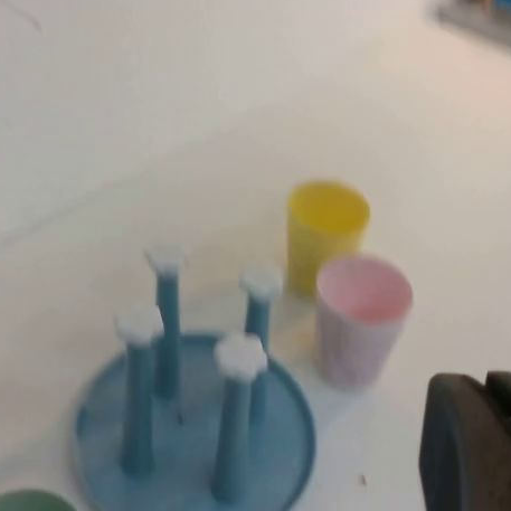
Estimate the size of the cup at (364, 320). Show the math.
Real size ≈ 11.0 cm
Endpoints: (364, 256), (364, 387)
Apparent size = 387 − 256 = 131 px
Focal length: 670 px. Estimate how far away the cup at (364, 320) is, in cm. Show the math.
Distance = focal length × real size ÷ apparent size = 670 × 11.0 ÷ 131 = 56.3 cm
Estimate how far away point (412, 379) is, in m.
0.584
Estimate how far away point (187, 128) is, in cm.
83.2
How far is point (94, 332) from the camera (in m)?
0.617
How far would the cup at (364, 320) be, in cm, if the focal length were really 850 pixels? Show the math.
Distance = focal length × real size ÷ apparent size = 850 × 11.0 ÷ 131 = 71.4 cm
